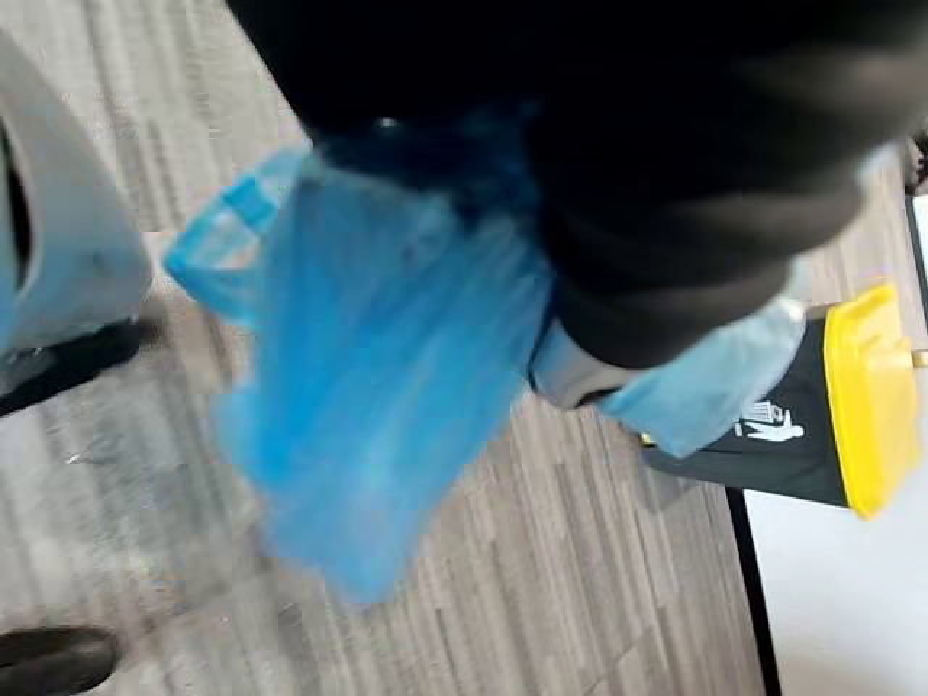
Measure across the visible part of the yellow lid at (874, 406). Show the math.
Actual size: about 32.2 cm
Opposite edges: (859, 298), (887, 501)
Size in the image = sqrt((887 - 859)^2 + (501 - 298)^2) = 205 px
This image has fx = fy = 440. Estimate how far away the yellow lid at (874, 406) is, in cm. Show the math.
Depth = focal length * actual size / size in the image = 440 * 32.2 / 205 = 69.1 cm
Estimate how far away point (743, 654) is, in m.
1.265
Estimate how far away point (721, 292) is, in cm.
6.6
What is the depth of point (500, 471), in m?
0.797
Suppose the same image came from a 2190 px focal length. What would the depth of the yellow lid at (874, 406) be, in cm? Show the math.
Depth = focal length * actual size / size in the image = 2190 * 32.2 / 205 = 344.0 cm
